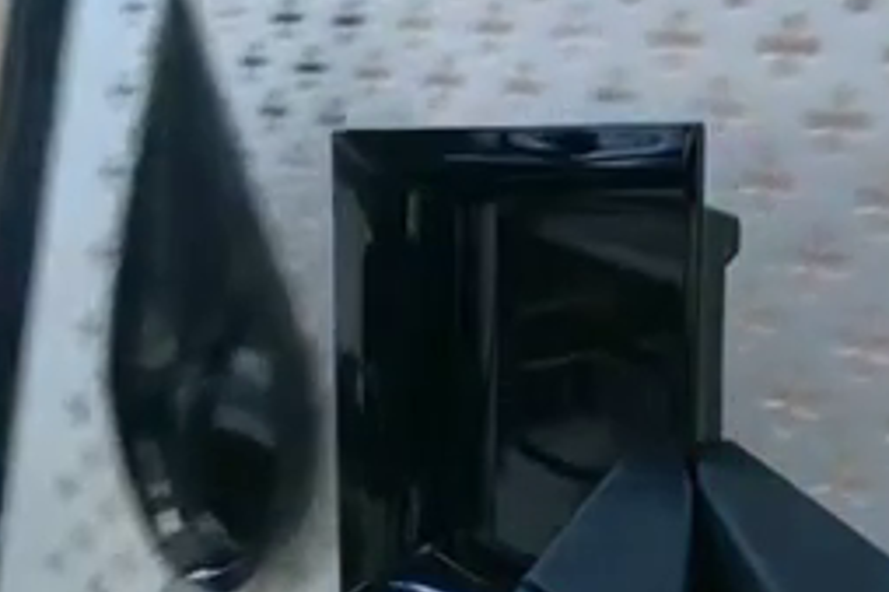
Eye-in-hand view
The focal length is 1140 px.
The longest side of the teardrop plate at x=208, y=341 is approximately 3 in.
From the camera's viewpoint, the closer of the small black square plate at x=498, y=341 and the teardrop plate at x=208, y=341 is the small black square plate.
